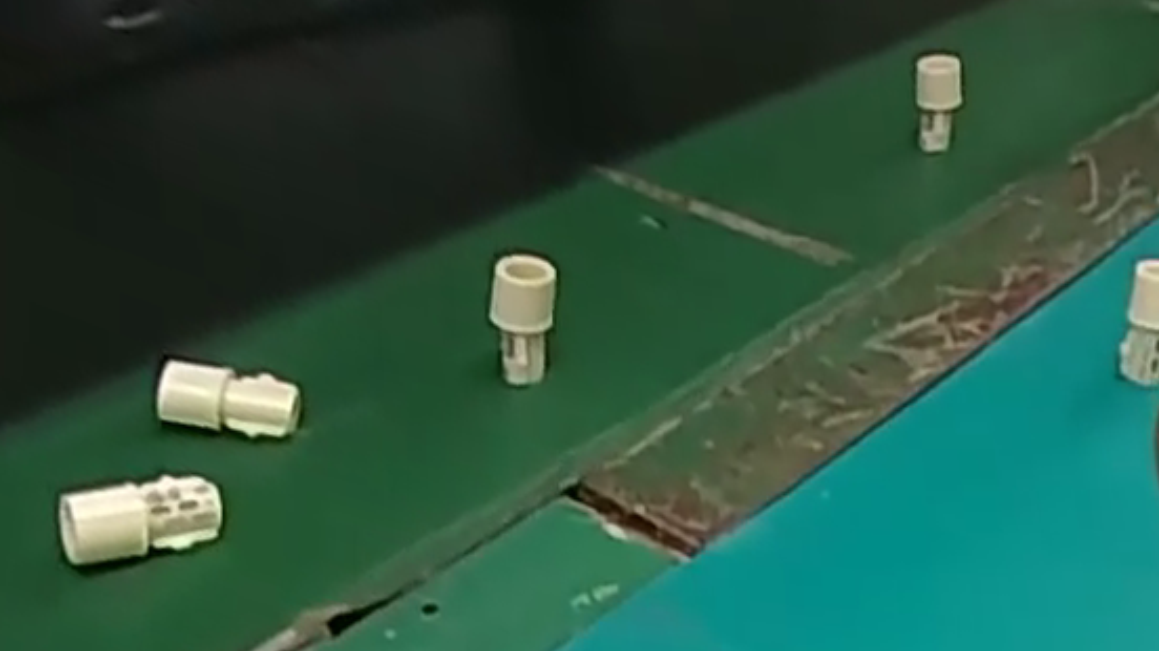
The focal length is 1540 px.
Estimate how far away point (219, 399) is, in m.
0.471
